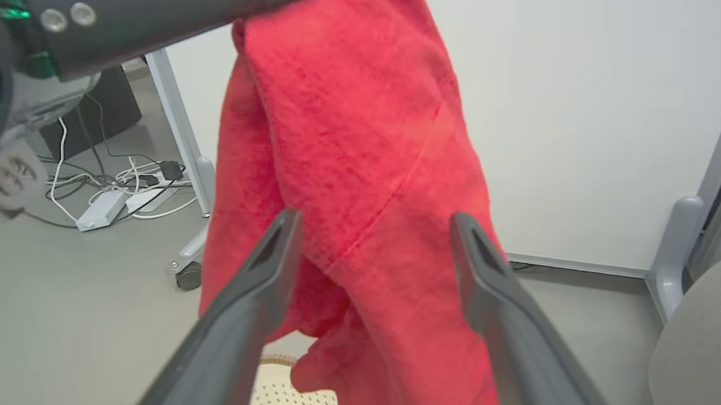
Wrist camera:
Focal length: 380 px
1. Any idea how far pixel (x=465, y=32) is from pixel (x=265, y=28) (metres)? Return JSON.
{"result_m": 0.519}
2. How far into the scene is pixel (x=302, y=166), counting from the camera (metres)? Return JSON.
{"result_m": 0.107}
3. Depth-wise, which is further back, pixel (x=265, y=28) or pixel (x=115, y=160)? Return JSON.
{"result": "pixel (x=115, y=160)"}
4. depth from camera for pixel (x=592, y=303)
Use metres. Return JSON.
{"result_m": 0.698}
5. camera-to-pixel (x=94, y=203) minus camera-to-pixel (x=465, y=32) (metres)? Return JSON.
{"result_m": 0.654}
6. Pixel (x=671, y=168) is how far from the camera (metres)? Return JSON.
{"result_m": 0.540}
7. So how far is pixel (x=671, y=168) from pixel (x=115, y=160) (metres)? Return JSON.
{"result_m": 1.747}
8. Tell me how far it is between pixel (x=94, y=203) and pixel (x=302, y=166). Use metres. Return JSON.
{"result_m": 1.365}
